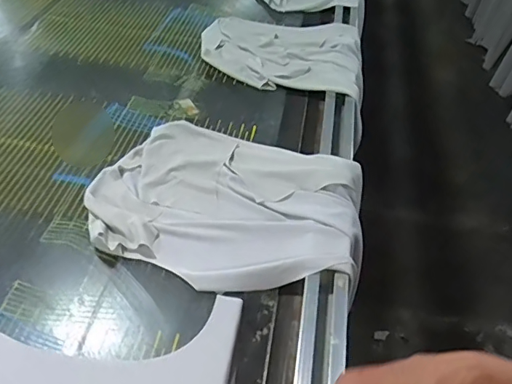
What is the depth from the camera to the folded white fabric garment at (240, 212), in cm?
65.1
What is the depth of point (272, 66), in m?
0.92
